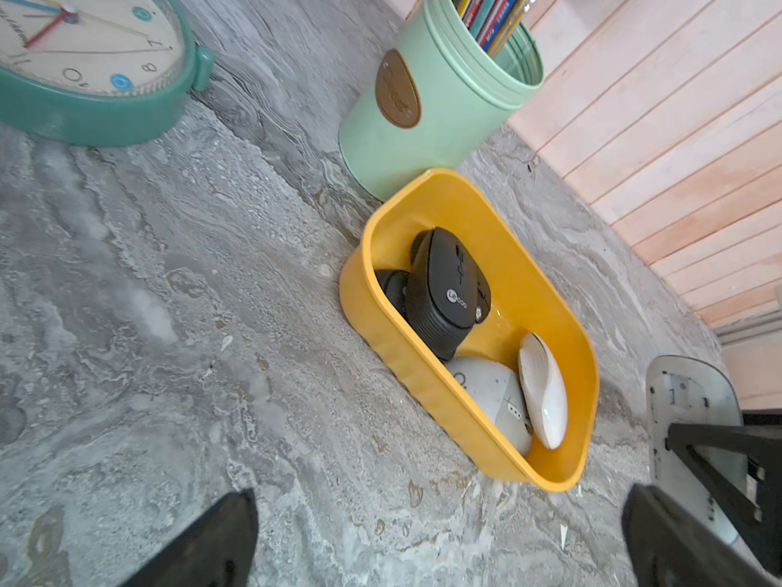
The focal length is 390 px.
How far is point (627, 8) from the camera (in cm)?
47.2
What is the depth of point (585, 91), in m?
0.547
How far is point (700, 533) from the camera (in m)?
0.075
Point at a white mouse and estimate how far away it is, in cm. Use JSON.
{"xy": [541, 380], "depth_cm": 31.8}
